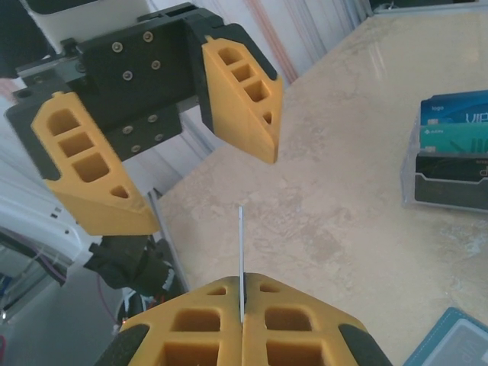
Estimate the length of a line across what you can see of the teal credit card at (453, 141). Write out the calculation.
Physical size ≈ 3.2 cm
Edge pixels: (453, 123), (453, 152)
Size in the image = 152 - 123 = 29 px
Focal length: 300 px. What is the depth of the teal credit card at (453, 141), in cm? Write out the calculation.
Depth = focal length × physical size / size in the image = 300 × 3.2 / 29 = 33.1 cm
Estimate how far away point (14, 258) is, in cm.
84.8
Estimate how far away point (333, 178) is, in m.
0.468
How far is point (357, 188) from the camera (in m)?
0.430
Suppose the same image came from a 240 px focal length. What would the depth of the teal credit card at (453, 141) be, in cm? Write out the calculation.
Depth = focal length × physical size / size in the image = 240 × 3.2 / 29 = 26.5 cm
